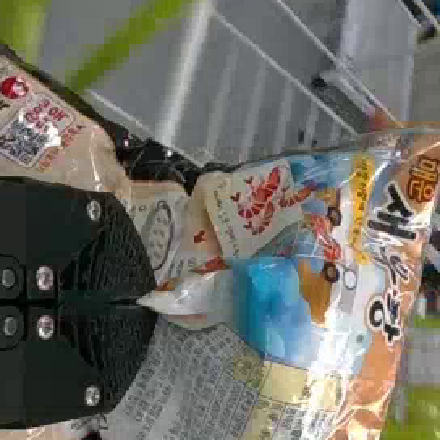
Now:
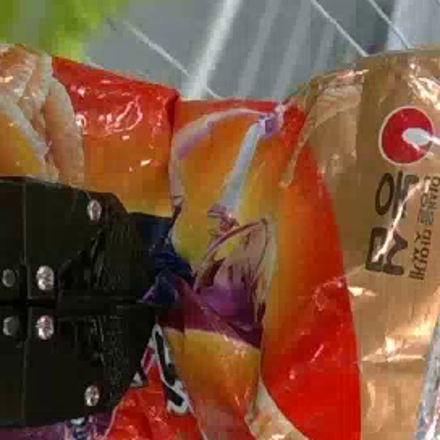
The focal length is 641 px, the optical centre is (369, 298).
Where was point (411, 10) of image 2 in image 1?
[363, 5]
